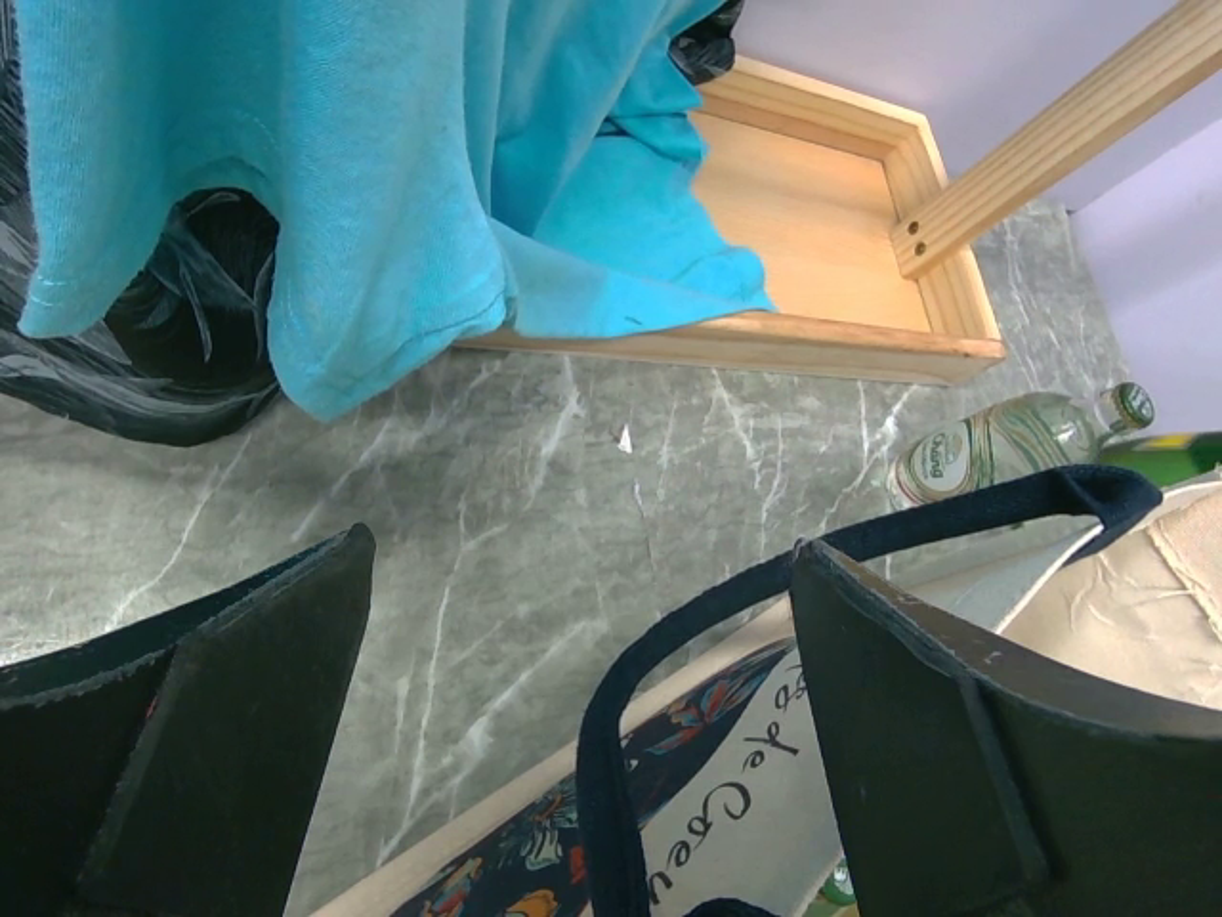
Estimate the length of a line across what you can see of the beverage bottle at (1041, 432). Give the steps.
True size ≈ 16.7 cm
Endpoints: (889, 471), (1152, 404)
Size in the image = √((1152 − 889)² + (471 − 404)²) = 271 px
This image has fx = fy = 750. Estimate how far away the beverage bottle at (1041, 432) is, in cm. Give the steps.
Distance from the camera = focal length × true size / size in the image = 750 × 16.7 / 271 = 46.2 cm
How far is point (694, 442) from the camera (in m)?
0.483
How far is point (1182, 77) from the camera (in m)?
0.443
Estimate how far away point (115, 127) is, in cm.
12.9
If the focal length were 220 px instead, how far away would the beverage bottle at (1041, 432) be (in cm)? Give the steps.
Distance from the camera = focal length × true size / size in the image = 220 × 16.7 / 271 = 13.6 cm
